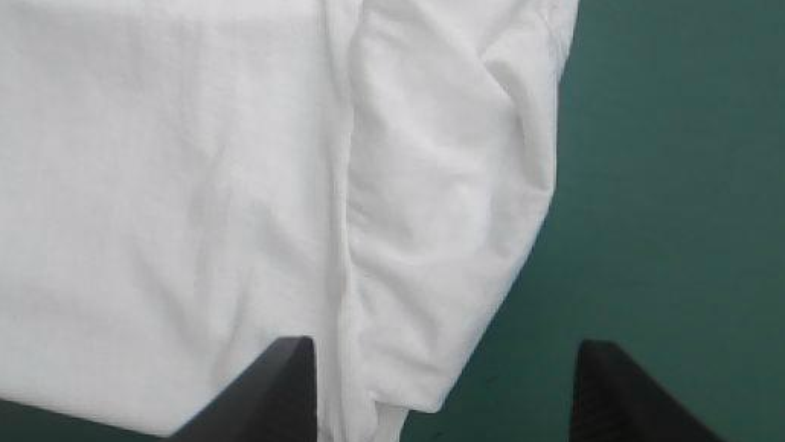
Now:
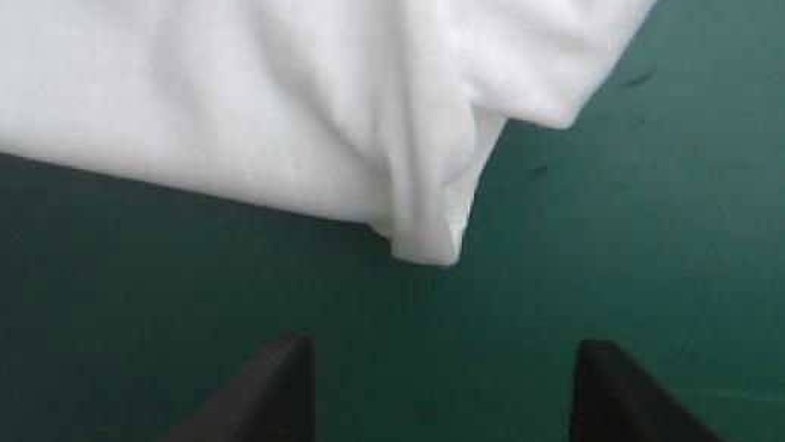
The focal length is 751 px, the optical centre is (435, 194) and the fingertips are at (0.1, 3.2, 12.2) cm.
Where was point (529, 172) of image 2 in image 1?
[430, 437]
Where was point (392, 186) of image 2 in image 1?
out of view
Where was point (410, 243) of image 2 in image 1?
out of view
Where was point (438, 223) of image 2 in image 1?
out of view
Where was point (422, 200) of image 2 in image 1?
out of view
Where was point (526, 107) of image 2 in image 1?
[408, 402]
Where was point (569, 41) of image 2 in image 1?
[427, 367]
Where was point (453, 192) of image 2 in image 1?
out of view
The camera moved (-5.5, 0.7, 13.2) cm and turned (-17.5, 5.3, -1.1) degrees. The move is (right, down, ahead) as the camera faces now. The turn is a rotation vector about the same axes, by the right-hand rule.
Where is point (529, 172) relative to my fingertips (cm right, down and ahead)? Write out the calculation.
Same point in image 1: (430, 437)
Lens distortion: small
With the camera's turn undone = (430, 437) rotated by (17.5, -5.3, 1.1) degrees = (359, 199)
Shift in x = 359 − 529 = -170 px
Pixels from centre = 359 − 435 = -76 px
Depth = (focal length × move right − pixels from centre × move ahead) / shift = (751 × (-5.5) − (-76) × 13.2) / (-170) = (-4130.5 − (-1003.2)) / (-170) = -3127.3 / (-170) = 18.4 cm
Right of the camera = (x − centre x) × depth / focal length = (529 − 435) × 18.4 / 751 = 2.3 cm
Down from the camera = (y − centre y) × depth / focal length = (172 − 194) × 18.4 / 751 = -0.5 cm
Offset = (right, down, depth) − fingertips = (2.3, -0.5, 18.4) − (0.1, 3.2, 12.2) = (2.2, -3.7, 6.2) cm
Between the fingers? no
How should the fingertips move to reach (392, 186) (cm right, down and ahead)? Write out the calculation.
Same point in image 1: out of view, so can't triangulate
Depth by eye ≈ 15.5 cm
Right of the camera = (x − centre x) × depth / focal length = (392 − 435) × 15.5 / 751 = -0.9 cm
Down from the camera = (y − centre y) × depth / focal length = (186 − 194) × 15.5 / 751 = -0.2 cm
Offset = (right, down, depth) − fingertips = (-0.9, -0.2, 15.5) − (0.1, 3.2, 12.2) = (-1.0, -3.4, 3.3) cm
Between the fingers? no
